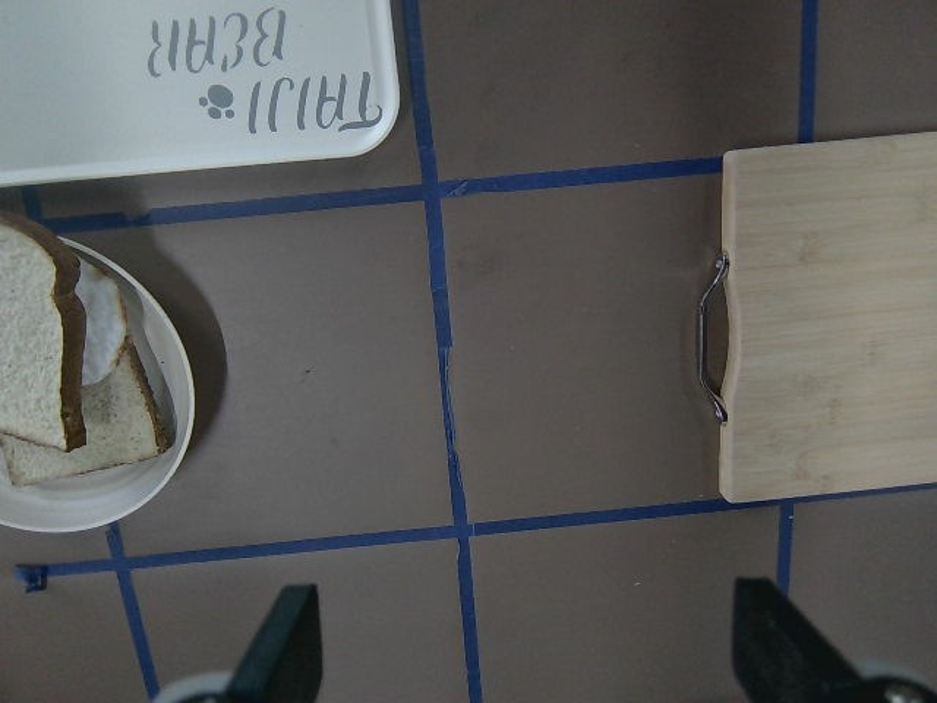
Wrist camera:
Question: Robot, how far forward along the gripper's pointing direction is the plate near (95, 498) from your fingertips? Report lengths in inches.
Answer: ~11.3 in

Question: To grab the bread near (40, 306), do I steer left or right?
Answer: left

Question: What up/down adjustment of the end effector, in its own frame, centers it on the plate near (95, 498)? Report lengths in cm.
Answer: 7.3 cm down

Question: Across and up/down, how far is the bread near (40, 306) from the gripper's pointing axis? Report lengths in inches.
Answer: 10.0 in left / 2.3 in up

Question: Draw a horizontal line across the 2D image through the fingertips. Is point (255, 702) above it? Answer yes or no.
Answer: no

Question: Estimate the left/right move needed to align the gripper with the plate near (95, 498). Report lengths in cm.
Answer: 26.4 cm left

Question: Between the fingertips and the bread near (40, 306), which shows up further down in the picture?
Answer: the fingertips

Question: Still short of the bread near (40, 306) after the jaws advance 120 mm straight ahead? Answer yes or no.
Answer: yes

